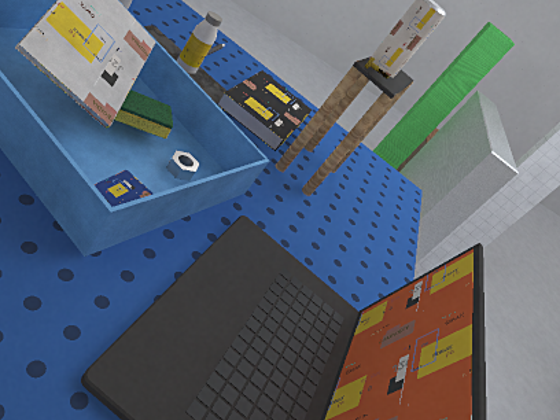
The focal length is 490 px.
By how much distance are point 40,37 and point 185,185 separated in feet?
0.814

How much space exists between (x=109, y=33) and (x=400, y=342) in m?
0.563

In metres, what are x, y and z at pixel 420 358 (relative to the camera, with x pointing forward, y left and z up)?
(0.513, -0.145, -0.152)

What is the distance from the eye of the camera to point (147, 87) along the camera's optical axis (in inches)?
32.94

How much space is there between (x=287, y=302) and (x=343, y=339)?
0.307ft

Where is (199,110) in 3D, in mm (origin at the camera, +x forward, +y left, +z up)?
(793, 129, 161)

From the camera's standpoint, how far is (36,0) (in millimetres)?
727

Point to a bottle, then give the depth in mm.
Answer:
[199, 43], 917 mm

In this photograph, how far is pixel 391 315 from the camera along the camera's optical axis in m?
0.645

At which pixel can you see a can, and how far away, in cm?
(408, 35), 75.4 cm

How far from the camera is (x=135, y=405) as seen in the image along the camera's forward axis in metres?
0.463

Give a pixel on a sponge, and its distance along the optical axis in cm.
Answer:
(146, 114), 69.6 cm

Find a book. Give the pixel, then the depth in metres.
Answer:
(89,47), 0.652 metres

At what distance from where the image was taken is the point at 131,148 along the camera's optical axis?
707mm

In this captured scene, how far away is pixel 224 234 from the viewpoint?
0.684 metres

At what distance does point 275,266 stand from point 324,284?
86 millimetres

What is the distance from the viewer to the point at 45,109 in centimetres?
66.4

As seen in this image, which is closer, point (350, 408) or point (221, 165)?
point (350, 408)

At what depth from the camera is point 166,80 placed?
0.813m
